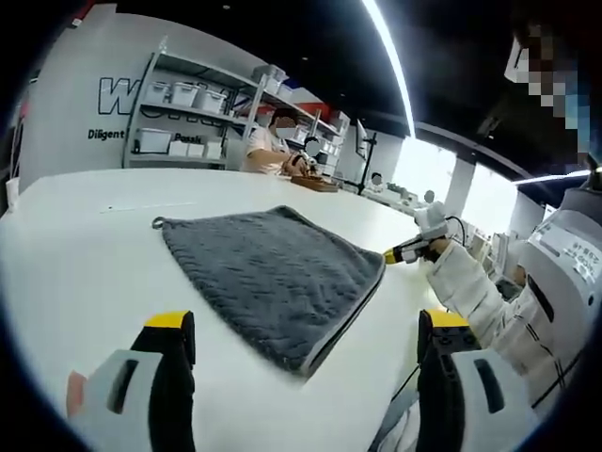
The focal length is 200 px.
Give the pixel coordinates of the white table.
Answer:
(85,246)

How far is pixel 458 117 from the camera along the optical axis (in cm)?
297.0

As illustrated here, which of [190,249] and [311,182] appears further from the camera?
[311,182]

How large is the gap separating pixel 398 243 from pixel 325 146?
4.73 meters

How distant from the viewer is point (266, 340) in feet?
0.56

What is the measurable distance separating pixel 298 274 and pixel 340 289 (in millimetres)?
70

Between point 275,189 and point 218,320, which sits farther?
point 275,189

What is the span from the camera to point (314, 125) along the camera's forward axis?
12.805 ft

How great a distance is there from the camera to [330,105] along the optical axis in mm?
4847

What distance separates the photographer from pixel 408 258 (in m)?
0.41

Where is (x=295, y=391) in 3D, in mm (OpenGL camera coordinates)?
(-8, -145, -132)

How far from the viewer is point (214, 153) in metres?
2.62

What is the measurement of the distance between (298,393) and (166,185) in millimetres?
724

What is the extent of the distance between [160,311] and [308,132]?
181.38 inches

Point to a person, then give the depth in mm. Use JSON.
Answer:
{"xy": [273, 141], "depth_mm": 1676}

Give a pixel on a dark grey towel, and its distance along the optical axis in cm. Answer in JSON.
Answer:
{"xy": [273, 273], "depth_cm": 29.5}

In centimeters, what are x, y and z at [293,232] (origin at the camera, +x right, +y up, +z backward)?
(-2.6, -1.3, -47.3)

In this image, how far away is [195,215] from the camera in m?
0.42

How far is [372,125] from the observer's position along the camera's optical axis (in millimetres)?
5278

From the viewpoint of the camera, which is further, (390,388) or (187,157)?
(187,157)
